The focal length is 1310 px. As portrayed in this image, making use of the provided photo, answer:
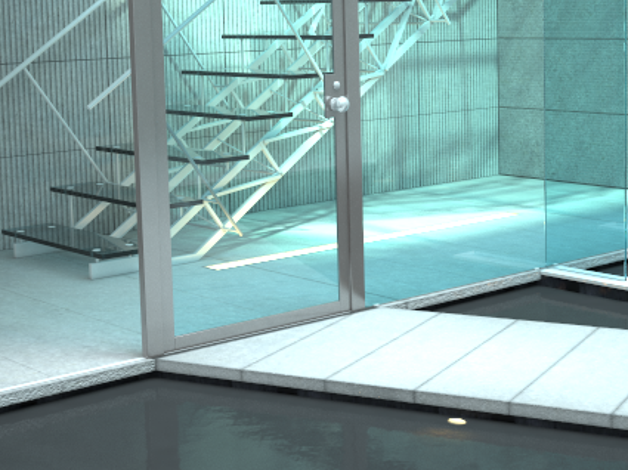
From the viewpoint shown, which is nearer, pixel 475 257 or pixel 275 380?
pixel 275 380

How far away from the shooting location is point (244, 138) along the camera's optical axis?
4.08m

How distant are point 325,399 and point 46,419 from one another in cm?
76

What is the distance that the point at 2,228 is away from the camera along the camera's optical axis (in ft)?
18.9

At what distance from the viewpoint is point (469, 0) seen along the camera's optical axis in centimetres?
463

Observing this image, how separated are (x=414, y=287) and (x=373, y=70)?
2.60ft

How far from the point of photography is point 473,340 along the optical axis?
4.03 m

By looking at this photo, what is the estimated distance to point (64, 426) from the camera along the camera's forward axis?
3.53 metres

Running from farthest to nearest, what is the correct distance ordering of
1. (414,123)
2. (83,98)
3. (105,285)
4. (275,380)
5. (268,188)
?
(83,98), (105,285), (414,123), (268,188), (275,380)

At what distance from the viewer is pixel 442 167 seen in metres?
4.64

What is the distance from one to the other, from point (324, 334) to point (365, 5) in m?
1.10

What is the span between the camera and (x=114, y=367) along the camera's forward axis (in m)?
3.86

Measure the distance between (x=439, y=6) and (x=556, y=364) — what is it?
1.44m

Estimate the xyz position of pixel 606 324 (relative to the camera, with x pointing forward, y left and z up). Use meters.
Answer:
(4.41, -0.99, -0.30)

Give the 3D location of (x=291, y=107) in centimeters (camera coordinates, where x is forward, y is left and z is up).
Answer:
(418, 7, 41)

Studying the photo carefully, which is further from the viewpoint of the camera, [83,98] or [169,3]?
[83,98]

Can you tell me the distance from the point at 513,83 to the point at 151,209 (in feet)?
5.33

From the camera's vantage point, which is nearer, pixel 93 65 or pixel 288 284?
pixel 288 284

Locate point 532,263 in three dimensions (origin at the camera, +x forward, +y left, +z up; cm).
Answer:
(502, -84, -11)

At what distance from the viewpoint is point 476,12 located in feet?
15.3

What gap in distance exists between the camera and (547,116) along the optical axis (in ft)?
16.2

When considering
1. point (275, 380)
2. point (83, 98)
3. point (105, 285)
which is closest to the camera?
point (275, 380)

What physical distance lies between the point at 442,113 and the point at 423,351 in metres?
1.04
